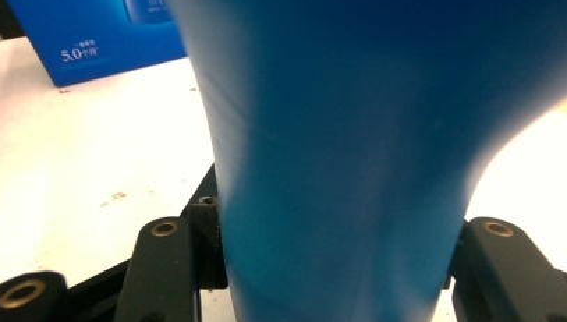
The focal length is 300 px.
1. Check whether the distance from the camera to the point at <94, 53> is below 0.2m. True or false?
False
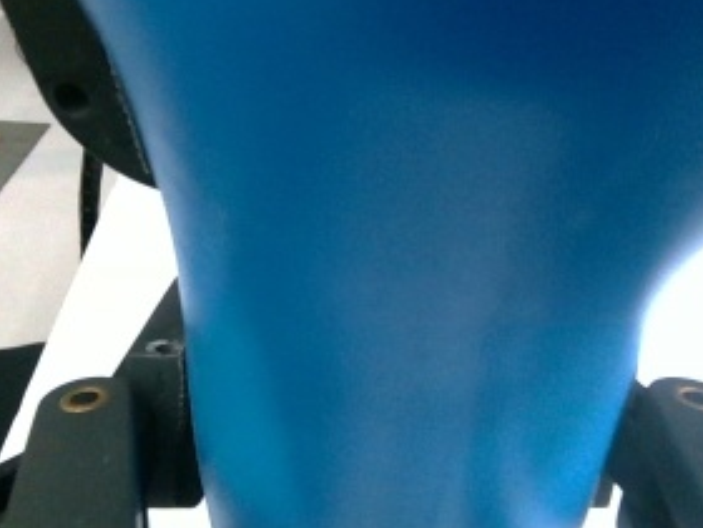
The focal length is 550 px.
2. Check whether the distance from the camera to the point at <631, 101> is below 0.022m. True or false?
False
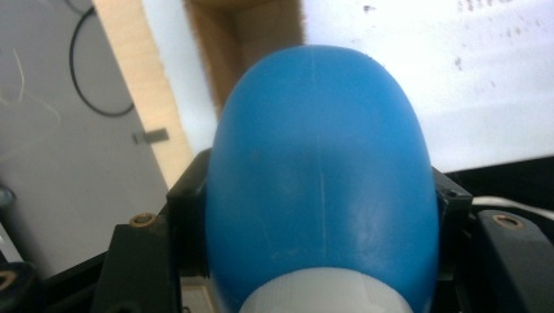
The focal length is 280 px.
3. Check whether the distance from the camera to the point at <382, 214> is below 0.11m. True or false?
True
